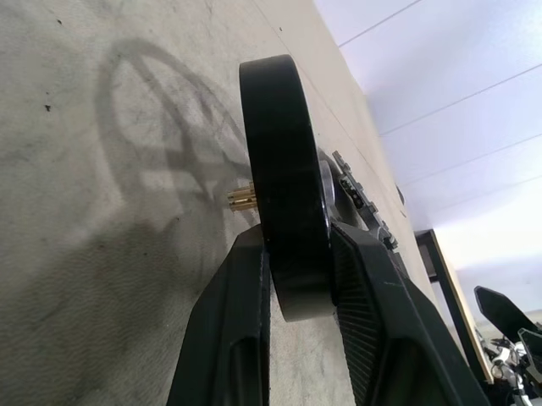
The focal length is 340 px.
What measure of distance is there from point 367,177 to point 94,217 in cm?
39.6

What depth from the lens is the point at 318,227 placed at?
7.9 cm

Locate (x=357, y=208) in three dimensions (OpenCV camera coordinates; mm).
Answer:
(69, 3, 268)

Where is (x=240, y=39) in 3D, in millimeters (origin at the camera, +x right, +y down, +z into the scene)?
(-18, -100, 200)

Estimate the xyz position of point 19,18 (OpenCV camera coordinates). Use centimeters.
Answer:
(-5.9, -4.4, 7.7)

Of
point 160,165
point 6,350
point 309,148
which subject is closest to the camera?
point 6,350

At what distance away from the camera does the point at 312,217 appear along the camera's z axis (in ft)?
0.258

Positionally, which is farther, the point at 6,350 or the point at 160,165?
the point at 160,165

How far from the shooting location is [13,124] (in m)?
0.067

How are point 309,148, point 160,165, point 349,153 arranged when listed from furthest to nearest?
point 349,153
point 160,165
point 309,148

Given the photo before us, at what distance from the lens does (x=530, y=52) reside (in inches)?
30.85

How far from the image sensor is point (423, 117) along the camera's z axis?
0.940m

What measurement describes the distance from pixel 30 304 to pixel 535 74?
1.120 metres

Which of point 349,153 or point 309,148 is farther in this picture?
point 349,153

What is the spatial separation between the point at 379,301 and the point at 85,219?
6.5cm

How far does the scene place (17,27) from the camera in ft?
0.247

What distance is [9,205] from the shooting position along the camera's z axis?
6.2 cm

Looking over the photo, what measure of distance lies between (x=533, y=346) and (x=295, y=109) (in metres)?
0.324

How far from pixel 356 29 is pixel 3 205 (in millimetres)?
744

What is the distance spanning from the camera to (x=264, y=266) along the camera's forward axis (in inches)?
2.97

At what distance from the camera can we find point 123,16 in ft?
0.360

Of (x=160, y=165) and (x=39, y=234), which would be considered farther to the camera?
(x=160, y=165)
